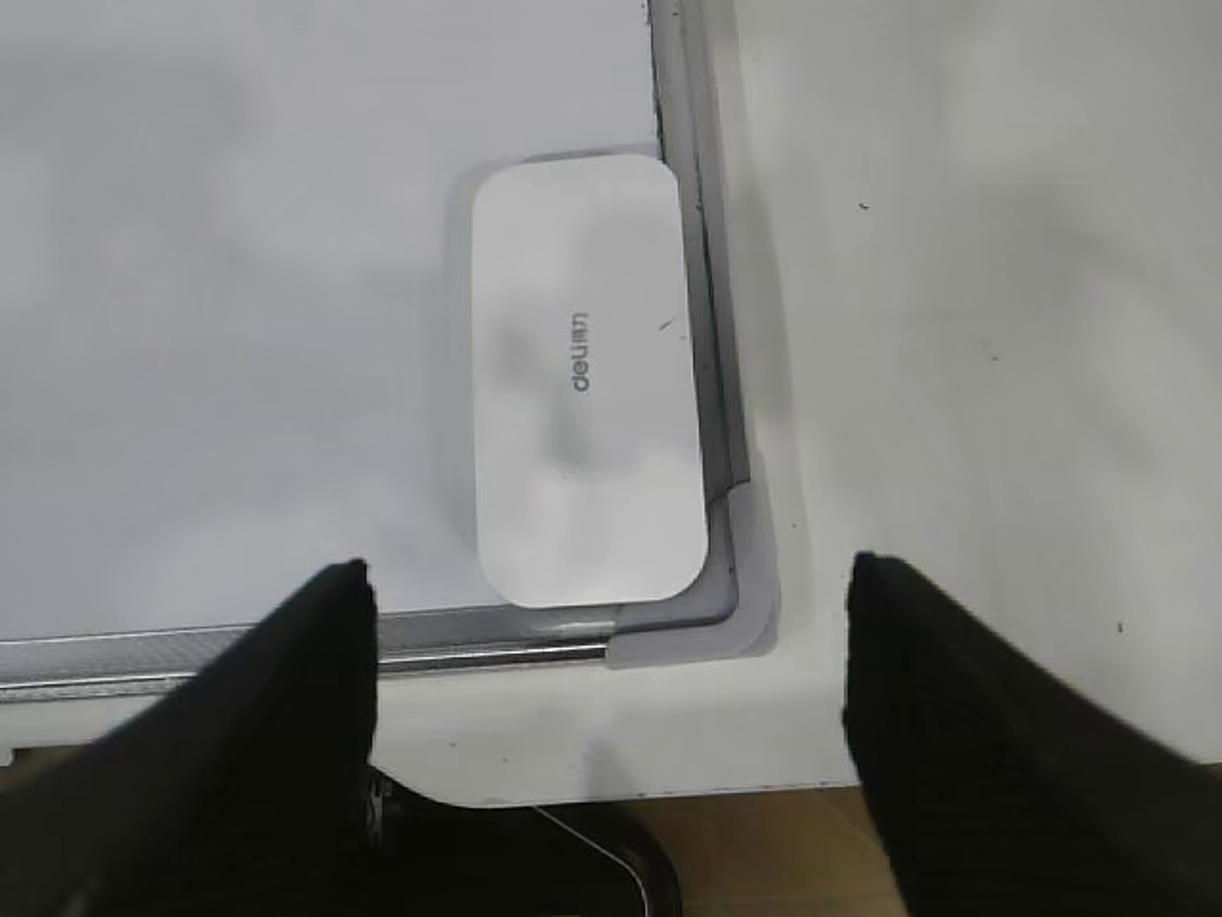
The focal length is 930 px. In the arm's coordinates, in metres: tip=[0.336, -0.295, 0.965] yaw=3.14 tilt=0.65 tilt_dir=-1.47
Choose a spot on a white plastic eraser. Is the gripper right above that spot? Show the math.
White plastic eraser: pixel (587, 425)
Where the gripper would land: (639, 626)
Error right in the image ≈ -0.012 m
Error up in the image ≈ 0.052 m
Image right, in the arm's axes = (cos(yaw), sin(yaw)) = (cos(3.14), sin(3.14)) = (-1.000, 0.002)
Image up, in the arm's axes = (-sin(yaw), cos(yaw)) = (-0.002, -1.000)
Move = error right × image right + error up × image up = -0.012 × (-1.000, 0.002) + 0.052 × (-0.002, -1.000) = (0.012, -0.052) m
New position = tip + move = (0.336, -0.295) + (0.012, -0.052) = (0.348, -0.347) m
Distance to move = √(0.012² + (-0.052)²) = 0.053 m
Lined up (within 0.02 m)? 0.053 ≥ 0.02, so no
